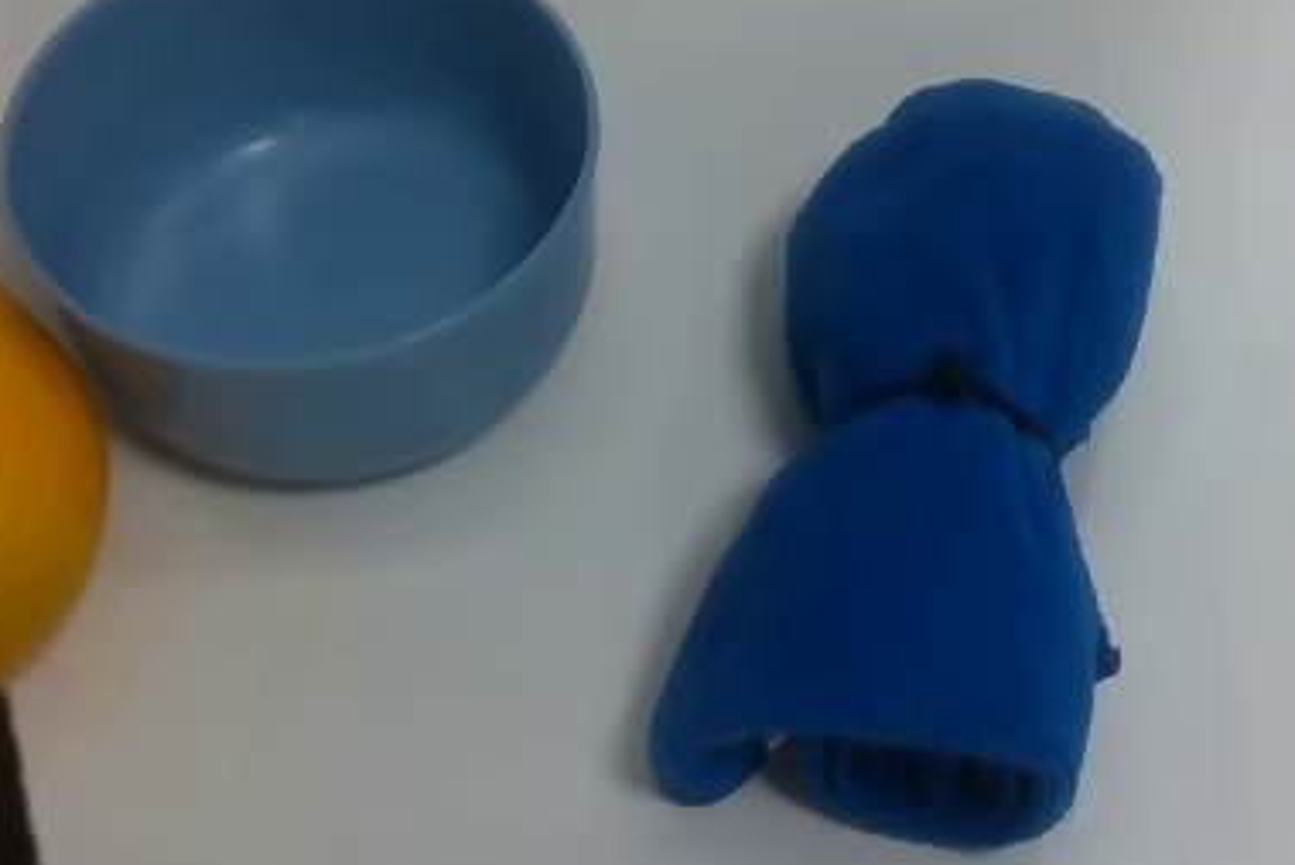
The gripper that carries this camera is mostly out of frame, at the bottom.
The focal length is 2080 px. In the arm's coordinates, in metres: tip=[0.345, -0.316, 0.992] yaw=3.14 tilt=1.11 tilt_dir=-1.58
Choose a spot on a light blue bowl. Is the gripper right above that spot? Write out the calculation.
Light blue bowl: at (302, 230)
Where the gripper would land: below the picture
Error right in the picture ≈ -0.109 m
Error up in the picture ≈ 0.260 m
Picture right, in the arm's axes = (cos(yaw), sin(yaw)) = (cos(3.14), sin(3.14)) = (-1.000, 0.002)
Picture up, in the arm's axes = (-sin(yaw), cos(yaw)) = (-0.002, -1.000)
Move = error right · picture right + error up · picture up = -0.109 · (-1.000, 0.002) + 0.260 · (-0.002, -1.000) = (0.108, -0.260) m
Target = tip + move = (0.345, -0.316) + (0.108, -0.260) = (0.453, -0.576) m
Length of the move = √(0.108² + (-0.260)²) = 0.282 m
Lined up (within 0.02 m)? 0.282 ≥ 0.02, so no
